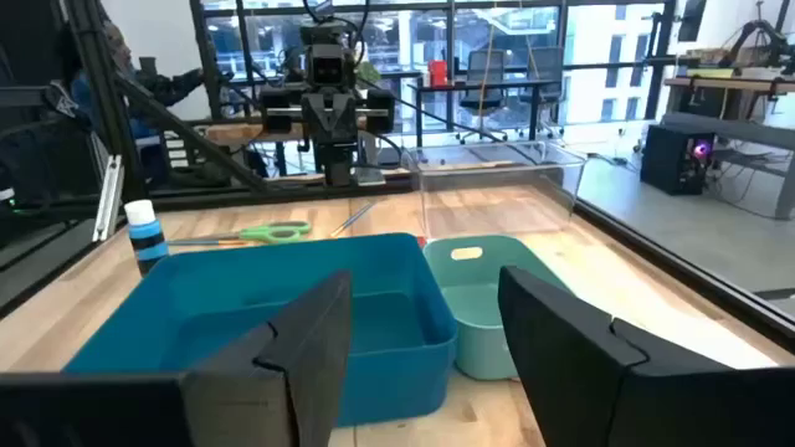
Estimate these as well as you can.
Q: fingertips—the small teal plastic bin at [208, 293] distance (cm)? Number only.
A: 37.1
